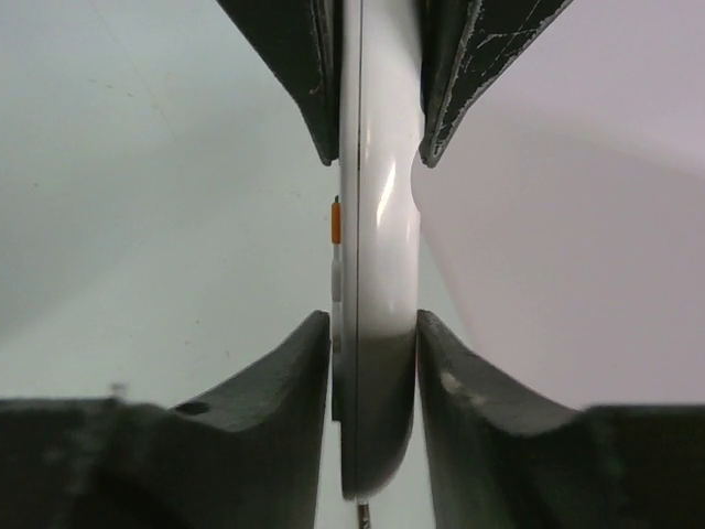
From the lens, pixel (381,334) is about 0.111 m away.
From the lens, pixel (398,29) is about 0.100 m away.
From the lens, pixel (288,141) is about 0.494 m away.
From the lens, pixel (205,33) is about 0.426 m away.
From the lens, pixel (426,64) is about 0.103 m away.
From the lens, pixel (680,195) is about 0.598 m away.
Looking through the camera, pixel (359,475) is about 0.117 m away.
